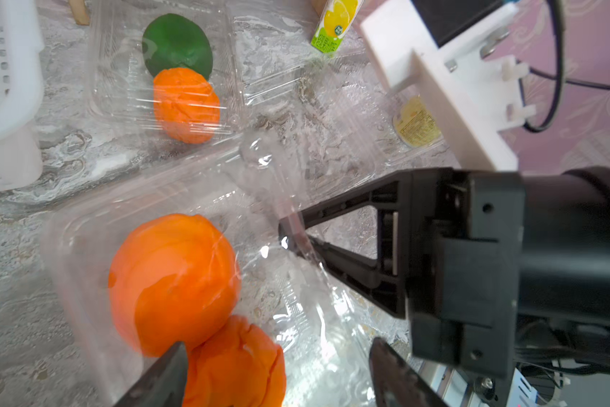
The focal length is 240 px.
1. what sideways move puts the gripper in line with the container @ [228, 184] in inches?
left 2.3 in
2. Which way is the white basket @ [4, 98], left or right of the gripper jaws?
left
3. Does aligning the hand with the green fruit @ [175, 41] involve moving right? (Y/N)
N
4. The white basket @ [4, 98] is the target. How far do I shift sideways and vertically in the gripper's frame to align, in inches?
left 5.8 in; up 3.2 in
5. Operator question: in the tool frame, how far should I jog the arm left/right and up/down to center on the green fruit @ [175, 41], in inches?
left 4.2 in; up 4.8 in
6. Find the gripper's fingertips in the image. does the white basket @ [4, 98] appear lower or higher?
higher
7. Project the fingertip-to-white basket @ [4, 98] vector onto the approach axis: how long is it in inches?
3.1 in
